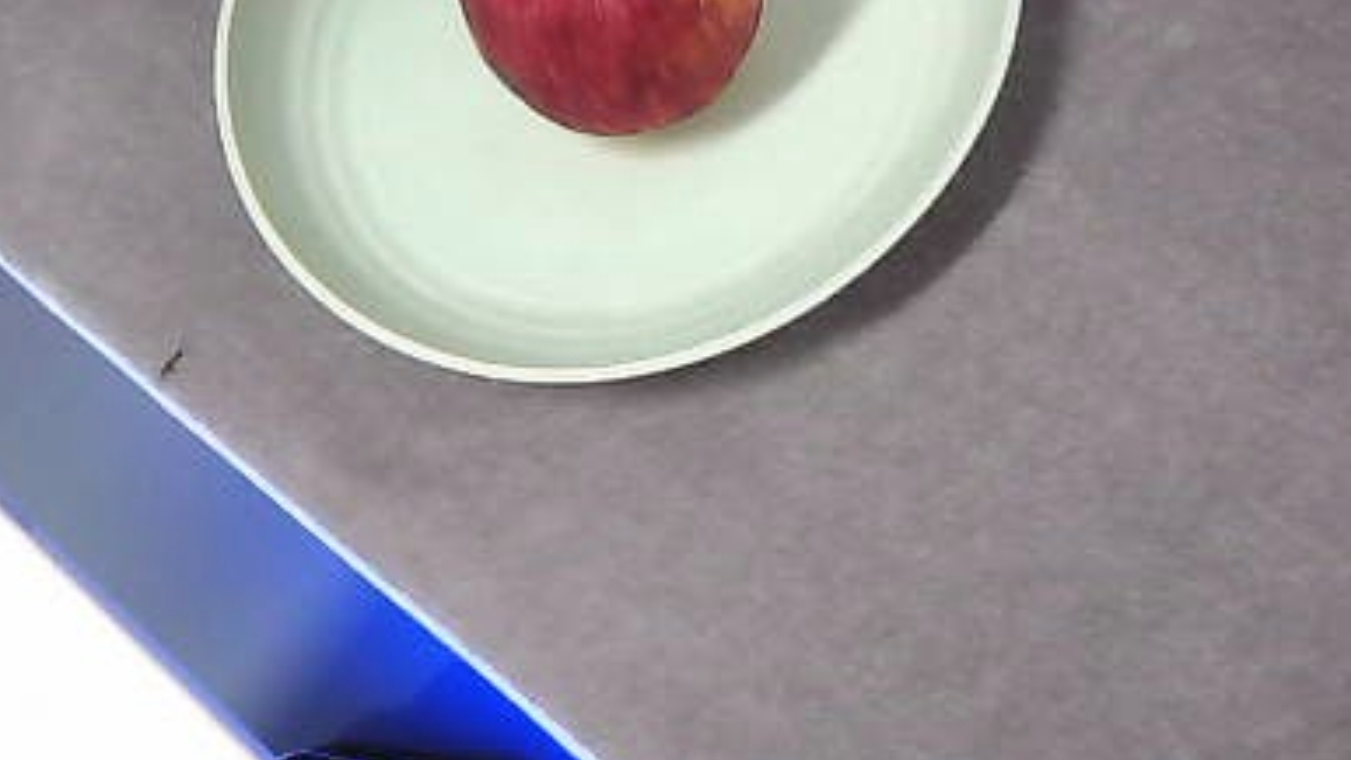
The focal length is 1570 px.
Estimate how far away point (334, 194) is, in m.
0.411
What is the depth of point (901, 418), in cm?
36.7
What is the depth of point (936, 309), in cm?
37.2
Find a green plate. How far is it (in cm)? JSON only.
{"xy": [512, 246], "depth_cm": 39.9}
